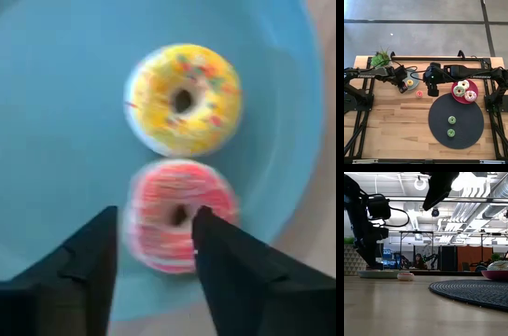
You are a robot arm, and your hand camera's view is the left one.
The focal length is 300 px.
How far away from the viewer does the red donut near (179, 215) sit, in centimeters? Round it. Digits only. 13
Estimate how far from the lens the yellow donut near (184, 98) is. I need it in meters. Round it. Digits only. 0.13
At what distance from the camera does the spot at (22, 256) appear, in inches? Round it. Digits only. 5
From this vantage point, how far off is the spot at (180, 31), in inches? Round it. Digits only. 6
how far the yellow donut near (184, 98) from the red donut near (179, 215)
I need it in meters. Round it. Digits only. 0.05
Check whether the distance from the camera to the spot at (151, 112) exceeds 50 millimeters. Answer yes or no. yes
